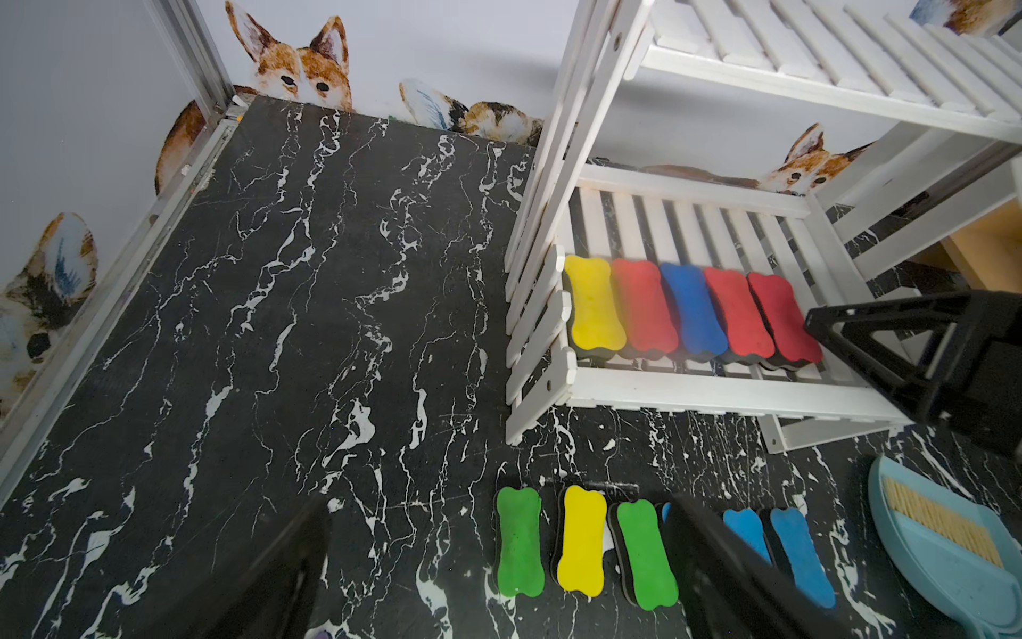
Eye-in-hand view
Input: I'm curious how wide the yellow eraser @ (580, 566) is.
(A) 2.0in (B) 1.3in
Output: B
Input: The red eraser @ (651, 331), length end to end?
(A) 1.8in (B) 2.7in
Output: B
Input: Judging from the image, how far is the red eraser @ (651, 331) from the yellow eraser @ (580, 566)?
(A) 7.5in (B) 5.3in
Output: A
